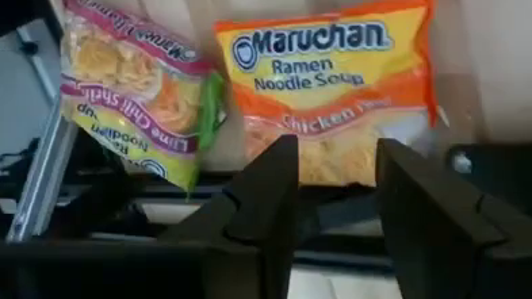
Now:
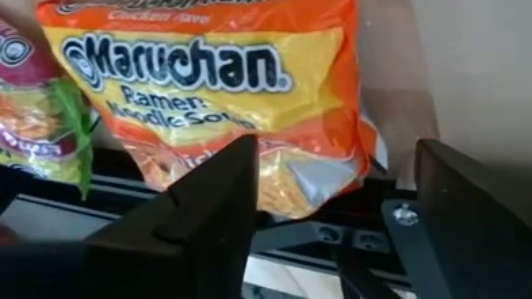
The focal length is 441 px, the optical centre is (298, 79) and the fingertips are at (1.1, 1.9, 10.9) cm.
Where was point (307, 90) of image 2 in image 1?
[402, 47]
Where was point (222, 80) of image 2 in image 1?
[348, 43]
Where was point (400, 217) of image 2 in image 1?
[460, 163]
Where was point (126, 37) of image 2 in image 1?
[283, 28]
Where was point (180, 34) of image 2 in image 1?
[321, 22]
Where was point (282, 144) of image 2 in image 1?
[376, 103]
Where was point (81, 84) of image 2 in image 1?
[235, 71]
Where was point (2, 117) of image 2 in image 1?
[159, 107]
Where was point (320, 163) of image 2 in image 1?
[404, 114]
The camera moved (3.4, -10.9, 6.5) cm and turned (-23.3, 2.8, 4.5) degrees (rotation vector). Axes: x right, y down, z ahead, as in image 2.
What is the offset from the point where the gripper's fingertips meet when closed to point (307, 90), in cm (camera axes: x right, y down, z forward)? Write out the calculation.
In image 1: (402, 47)
Lens distortion: small
Corrected for the turn = (402, 47) rotated by (23.3, -2.8, -4.5) degrees = (380, -157)
Disparity in y = -157 - 90 = -247 px
Pixels from centre = -157 - 79 = -236 px
Depth = (focal length * move down - pixels from centre * move ahead) / disparity = (441 * (-10.9) - (-236) * 6.5) / (-247) = (-4806.9 - (-1534)) / (-247) = -3272.9 / (-247) = 13.3 cm
Right of the camera = (x - centre x) * depth / focal length = (307 - 298) * 13.3 / 441 = 0.3 cm
Down from the camera = (y - centre y) * depth / focal length = (90 - 79) * 13.3 / 441 = 0.3 cm
Offset = (right, down, depth) - fingertips = (0.3, 0.3, 13.3) - (1.1, 1.9, 10.9) = (-0.8, -1.6, 2.4) cm
Between the fingers? no
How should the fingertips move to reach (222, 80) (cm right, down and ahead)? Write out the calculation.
In image 1: (348, 43)
Lens distortion: small
Corrected for the turn = (348, 43) rotated by (23.3, -2.8, -4.5) degrees = (320, -158)
Disparity in y = -158 - 80 = -238 px
Pixels from centre = -158 - 79 = -237 px
Depth = (focal length * move down - pixels from centre * move ahead) / disparity = (441 * (-10.9) - (-237) * 6.5) / (-238) = (-4806.9 - (-1540.5)) / (-238) = -3266.4 / (-238) = 13.7 cm
Right of the camera = (x - centre x) * depth / focal length = (222 - 298) * 13.7 / 441 = -2.4 cm
Down from the camera = (y - centre y) * depth / focal length = (80 - 79) * 13.7 / 441 = 0.0 cm
Offset = (right, down, depth) - fingertips = (-2.4, 0.0, 13.7) - (1.1, 1.9, 10.9) = (-3.5, -1.9, 2.8) cm
Between the fingers? no
